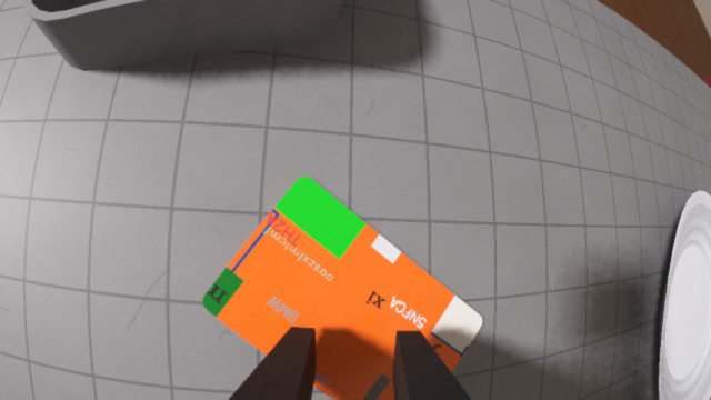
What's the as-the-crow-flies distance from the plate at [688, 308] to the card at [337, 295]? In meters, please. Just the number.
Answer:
0.255
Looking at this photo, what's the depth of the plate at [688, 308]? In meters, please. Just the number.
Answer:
0.164
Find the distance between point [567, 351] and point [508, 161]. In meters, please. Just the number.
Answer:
0.093
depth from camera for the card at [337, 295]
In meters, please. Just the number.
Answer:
0.110
